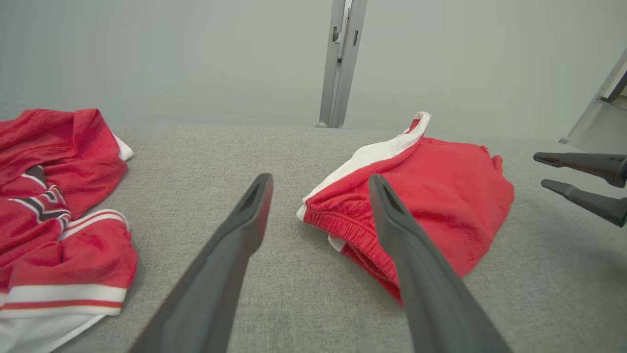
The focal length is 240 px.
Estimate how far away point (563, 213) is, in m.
0.277
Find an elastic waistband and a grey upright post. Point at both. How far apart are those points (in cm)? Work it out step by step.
Elastic waistband: at (338, 226), depth ≈ 18.1 cm
Grey upright post: at (346, 63), depth ≈ 64.6 cm
Gap in the image plane ≈ 33.6 cm
Depth gap = 64.6 − 18.1 = 46.5 cm
Straight-line distance = √(gap in the image plane² + depth gap²) = √(33.6² + 46.5²) = 57.4 cm
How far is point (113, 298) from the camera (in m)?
0.147
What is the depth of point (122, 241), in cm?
16.3
